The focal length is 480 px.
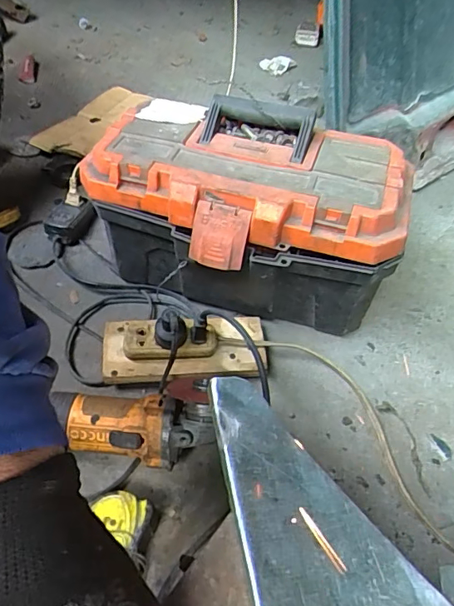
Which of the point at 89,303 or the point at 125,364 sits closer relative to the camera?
the point at 125,364

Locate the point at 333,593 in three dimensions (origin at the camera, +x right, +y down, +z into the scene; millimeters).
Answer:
(51, 140, 233)

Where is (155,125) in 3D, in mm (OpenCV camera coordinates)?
(-92, -226, 617)

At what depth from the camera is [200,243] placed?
0.544m

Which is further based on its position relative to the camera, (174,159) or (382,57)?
(382,57)

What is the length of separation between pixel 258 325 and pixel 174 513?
25.0 cm

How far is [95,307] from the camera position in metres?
0.682

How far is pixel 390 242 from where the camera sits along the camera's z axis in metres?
0.519

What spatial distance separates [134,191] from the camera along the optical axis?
22.23 inches

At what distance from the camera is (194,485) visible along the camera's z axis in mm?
524

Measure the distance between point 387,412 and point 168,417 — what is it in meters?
0.271

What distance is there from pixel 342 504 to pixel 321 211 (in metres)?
0.331

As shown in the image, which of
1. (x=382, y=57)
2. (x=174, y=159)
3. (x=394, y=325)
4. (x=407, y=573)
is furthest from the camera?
(x=382, y=57)

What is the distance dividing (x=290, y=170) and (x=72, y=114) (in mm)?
662

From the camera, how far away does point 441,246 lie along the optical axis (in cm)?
79.7

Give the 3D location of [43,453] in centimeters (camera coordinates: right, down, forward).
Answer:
(-8.0, 6.6, 21.1)

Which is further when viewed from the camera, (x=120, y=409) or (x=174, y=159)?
(x=174, y=159)

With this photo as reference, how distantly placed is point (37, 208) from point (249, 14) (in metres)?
1.079

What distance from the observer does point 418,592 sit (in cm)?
23.6

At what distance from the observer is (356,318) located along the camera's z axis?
2.062 feet

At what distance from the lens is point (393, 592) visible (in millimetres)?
236

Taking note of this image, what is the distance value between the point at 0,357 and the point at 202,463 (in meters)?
0.373

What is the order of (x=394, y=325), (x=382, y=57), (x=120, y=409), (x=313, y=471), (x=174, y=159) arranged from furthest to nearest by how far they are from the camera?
(x=382, y=57)
(x=394, y=325)
(x=174, y=159)
(x=120, y=409)
(x=313, y=471)
